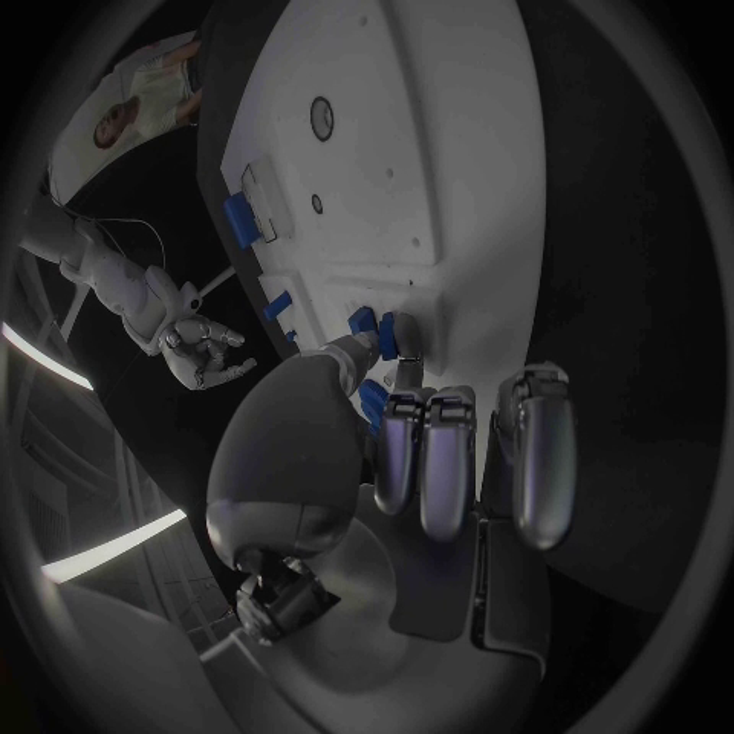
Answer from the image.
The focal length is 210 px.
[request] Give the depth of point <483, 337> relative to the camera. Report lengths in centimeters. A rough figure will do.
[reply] 11 centimeters.
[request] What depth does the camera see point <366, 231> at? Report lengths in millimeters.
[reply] 119 millimeters.
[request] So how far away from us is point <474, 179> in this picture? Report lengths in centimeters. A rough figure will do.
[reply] 7 centimeters.
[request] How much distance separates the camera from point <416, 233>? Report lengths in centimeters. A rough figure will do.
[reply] 10 centimeters.
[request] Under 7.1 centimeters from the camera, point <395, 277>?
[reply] Nope.
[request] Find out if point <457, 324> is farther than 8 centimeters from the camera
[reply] Yep.
